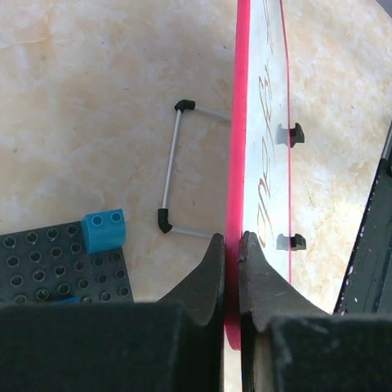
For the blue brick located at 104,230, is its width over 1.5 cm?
yes
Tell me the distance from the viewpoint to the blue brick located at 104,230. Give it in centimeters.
30.0 cm
